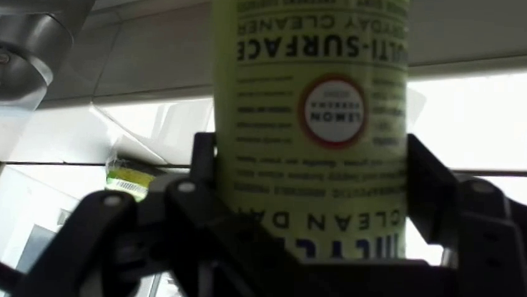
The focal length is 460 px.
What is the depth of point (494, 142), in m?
0.258
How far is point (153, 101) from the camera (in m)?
0.331
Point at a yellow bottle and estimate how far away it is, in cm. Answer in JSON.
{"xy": [314, 57], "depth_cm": 12.7}
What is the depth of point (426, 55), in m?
0.232
